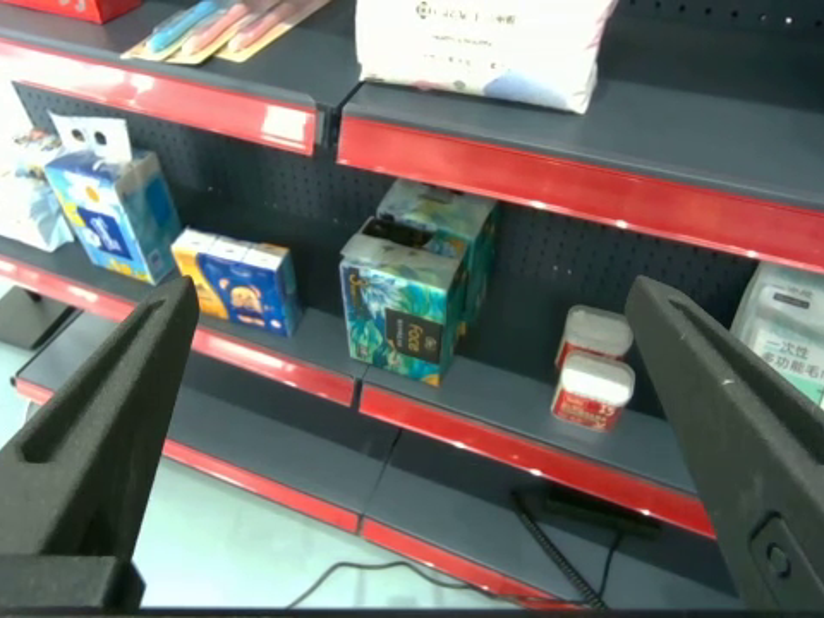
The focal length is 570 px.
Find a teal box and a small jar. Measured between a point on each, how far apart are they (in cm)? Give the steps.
Teal box: at (402, 282), depth ~ 61.9 cm
Small jar: at (593, 393), depth ~ 65.9 cm
Gap in the image plane ~ 25.7 cm
Depth gap = 65.9 - 61.9 = 4.0 cm
Distance = sqrt(gap in the image plane**2 + depth gap**2) = sqrt(25.7**2 + 4.0**2) = 26.0 cm
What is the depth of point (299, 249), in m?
0.877
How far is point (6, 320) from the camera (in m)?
1.366
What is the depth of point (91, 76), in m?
0.539
